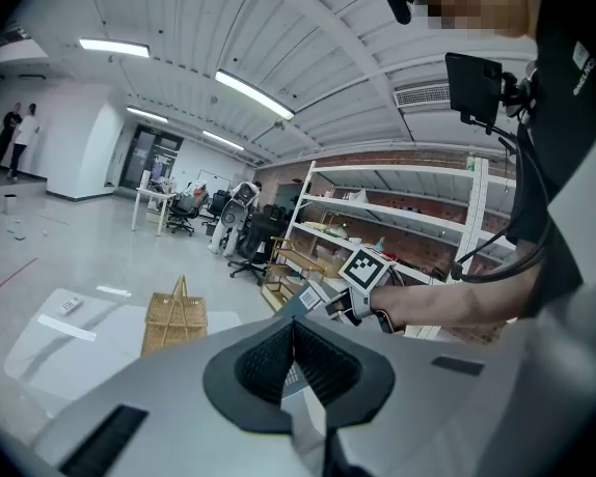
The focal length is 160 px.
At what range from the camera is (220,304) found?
1.467 meters

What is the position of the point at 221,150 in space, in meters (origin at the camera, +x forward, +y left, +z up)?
(4.342, 2.444, 2.854)

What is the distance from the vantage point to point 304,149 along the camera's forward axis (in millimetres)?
3562

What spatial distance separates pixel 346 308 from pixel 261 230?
185.9 centimetres

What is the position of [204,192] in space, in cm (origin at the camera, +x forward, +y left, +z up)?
(311.1, 210.9, 104.9)

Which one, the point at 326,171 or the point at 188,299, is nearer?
the point at 188,299

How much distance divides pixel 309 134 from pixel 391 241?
8.765 ft

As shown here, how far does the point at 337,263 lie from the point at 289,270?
62.2 centimetres

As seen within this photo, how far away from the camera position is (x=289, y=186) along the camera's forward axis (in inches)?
118.42

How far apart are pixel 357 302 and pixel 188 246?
3.052 metres

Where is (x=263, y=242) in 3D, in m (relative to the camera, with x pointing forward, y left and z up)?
(2.099, 0.474, -0.050)

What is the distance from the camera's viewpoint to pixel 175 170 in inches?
158.78

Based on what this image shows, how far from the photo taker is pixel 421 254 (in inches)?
58.68

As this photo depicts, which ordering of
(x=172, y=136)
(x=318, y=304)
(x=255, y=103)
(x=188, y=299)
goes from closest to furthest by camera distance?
(x=318, y=304), (x=188, y=299), (x=255, y=103), (x=172, y=136)

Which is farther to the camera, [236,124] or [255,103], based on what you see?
[236,124]

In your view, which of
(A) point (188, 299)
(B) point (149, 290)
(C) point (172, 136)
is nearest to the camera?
(A) point (188, 299)

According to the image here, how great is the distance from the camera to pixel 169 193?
2.314 m

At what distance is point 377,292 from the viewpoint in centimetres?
24.3

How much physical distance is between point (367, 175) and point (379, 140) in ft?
2.894

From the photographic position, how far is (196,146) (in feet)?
13.572

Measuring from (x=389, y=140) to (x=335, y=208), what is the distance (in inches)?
50.10

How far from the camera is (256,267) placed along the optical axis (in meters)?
2.503

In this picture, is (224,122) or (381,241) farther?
(224,122)
